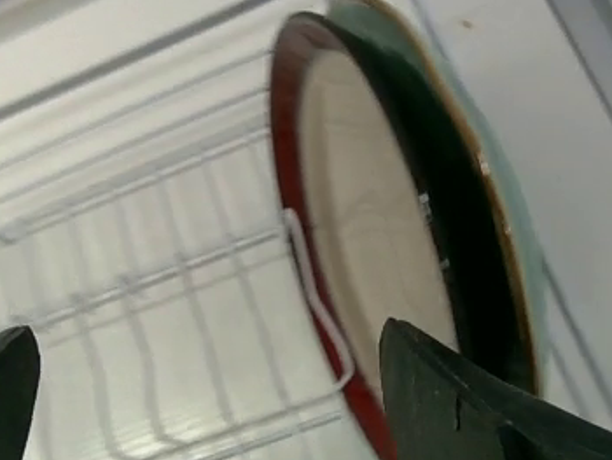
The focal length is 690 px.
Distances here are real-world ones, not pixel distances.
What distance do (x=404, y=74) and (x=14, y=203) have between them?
1.066ft

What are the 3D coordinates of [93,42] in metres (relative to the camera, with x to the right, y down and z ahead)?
(-0.149, -0.131, 0.474)

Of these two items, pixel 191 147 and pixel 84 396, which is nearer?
pixel 84 396

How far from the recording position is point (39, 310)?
0.423 meters

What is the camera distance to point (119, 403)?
0.401m

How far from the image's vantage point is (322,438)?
38.3 centimetres

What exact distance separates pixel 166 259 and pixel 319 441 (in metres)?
0.142

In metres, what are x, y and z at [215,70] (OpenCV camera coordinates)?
(-0.059, -0.104, 0.450)

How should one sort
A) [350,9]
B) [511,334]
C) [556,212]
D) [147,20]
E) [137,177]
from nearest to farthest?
[511,334]
[350,9]
[556,212]
[137,177]
[147,20]

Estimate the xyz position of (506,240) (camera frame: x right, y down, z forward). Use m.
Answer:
(0.054, 0.003, 0.196)

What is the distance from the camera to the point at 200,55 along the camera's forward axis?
0.459 m

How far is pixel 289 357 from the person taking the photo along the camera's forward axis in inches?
15.65

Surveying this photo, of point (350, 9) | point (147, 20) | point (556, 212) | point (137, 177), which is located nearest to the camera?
point (350, 9)

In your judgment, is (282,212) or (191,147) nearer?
(282,212)

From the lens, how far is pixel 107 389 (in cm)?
40.4

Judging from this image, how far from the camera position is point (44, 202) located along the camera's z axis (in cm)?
44.4

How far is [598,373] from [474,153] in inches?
9.00

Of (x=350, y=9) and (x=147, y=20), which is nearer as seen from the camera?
(x=350, y=9)

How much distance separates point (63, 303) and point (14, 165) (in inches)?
4.21

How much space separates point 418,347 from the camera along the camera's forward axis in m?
0.129

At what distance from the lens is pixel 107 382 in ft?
1.331

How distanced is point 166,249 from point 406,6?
0.216 metres

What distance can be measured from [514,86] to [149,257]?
0.798 feet
